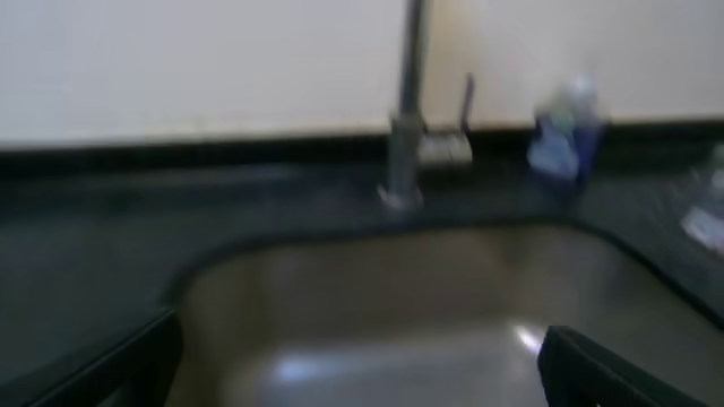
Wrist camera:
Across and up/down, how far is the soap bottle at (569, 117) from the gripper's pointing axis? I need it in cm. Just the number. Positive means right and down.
[23.6, 3.4]
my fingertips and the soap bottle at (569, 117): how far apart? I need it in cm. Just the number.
43.4
